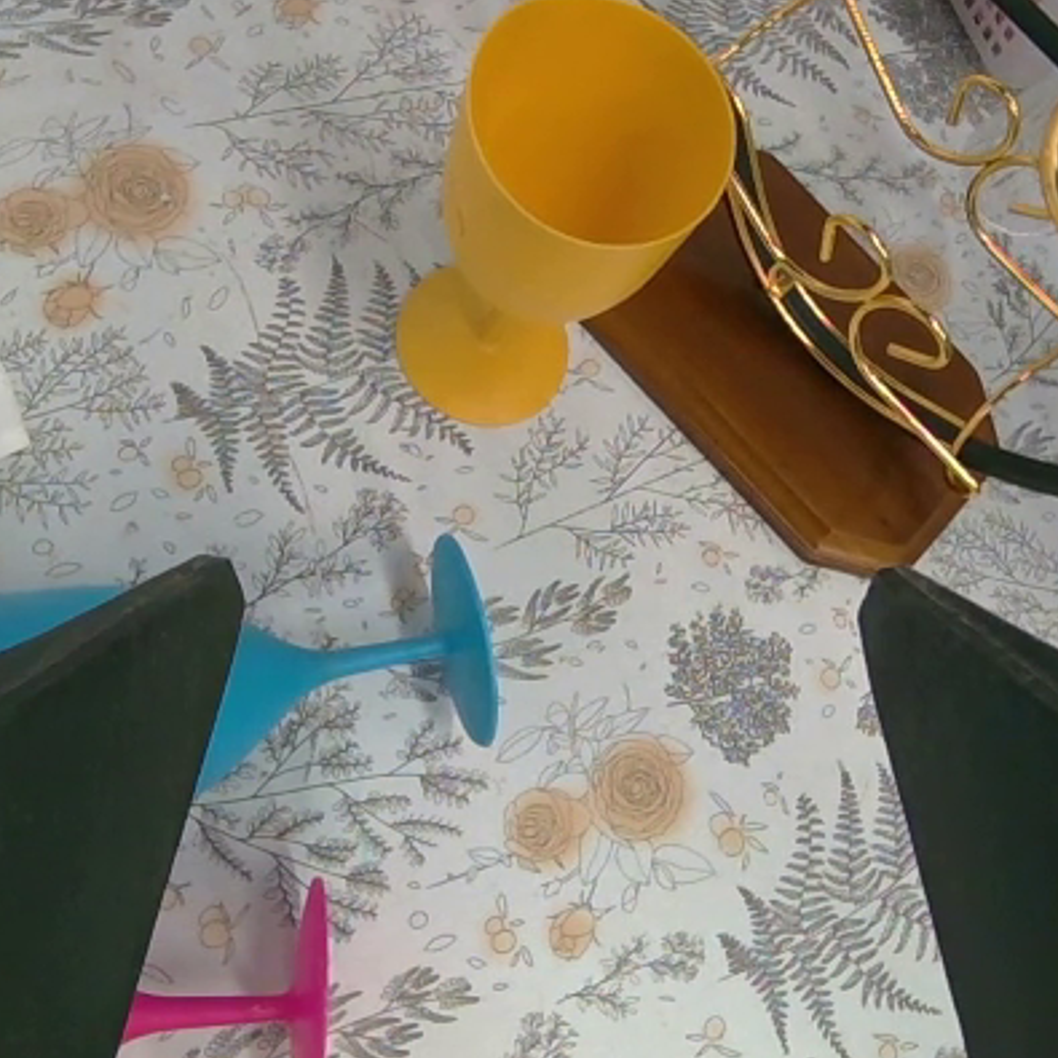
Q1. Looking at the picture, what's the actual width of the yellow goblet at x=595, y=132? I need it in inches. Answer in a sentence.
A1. Edge to edge, the yellow goblet at x=595, y=132 spans 2.7in.

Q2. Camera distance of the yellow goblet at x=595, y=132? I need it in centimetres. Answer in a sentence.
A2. The yellow goblet at x=595, y=132 lies at roughly 33.2cm from the camera.

